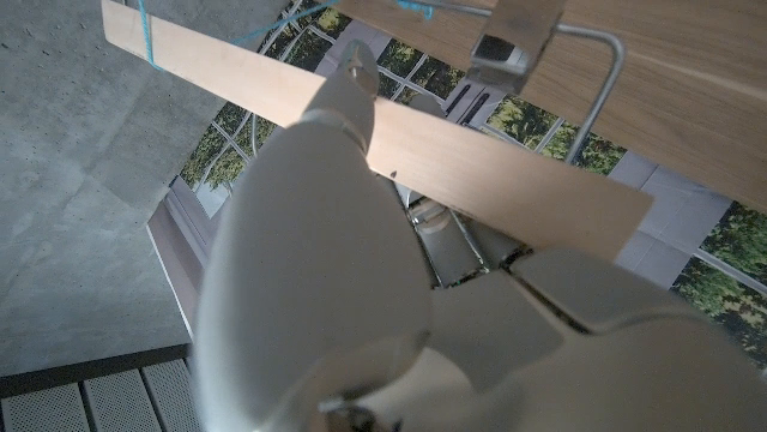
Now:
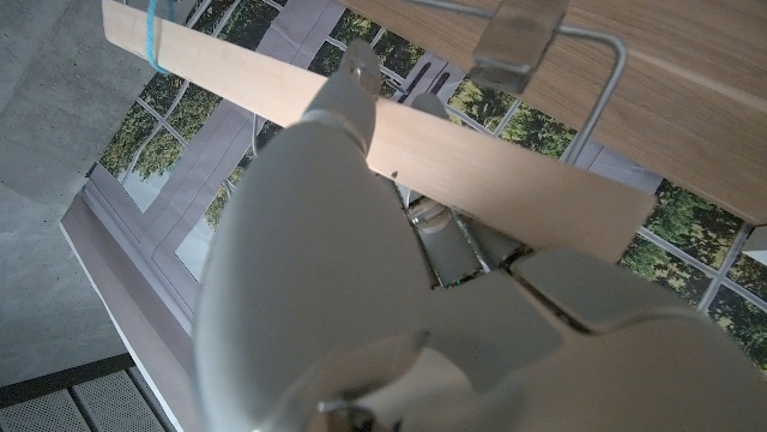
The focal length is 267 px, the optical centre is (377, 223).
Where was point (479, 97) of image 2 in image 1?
[519, 116]
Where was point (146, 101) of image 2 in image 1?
[219, 124]
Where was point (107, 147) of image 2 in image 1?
[186, 162]
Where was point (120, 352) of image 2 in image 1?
[183, 341]
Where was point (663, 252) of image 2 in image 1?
[734, 282]
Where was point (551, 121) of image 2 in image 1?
[597, 139]
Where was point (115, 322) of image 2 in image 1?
[182, 311]
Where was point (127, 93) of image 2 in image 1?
[205, 117]
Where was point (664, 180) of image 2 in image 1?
[734, 203]
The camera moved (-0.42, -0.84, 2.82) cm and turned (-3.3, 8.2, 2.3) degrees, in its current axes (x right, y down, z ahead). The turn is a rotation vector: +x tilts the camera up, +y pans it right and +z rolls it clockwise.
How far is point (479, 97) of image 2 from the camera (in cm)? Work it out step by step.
Same point in image 1: (519, 116)
Lens distortion: small, but non-square pixels can throw off triangulation
Estimated depth ≈ 53.1 cm
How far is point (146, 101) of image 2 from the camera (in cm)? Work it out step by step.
Same point in image 1: (219, 124)
Lens distortion: small, but non-square pixels can throw off triangulation
Estimated depth ≈ 73.6 cm
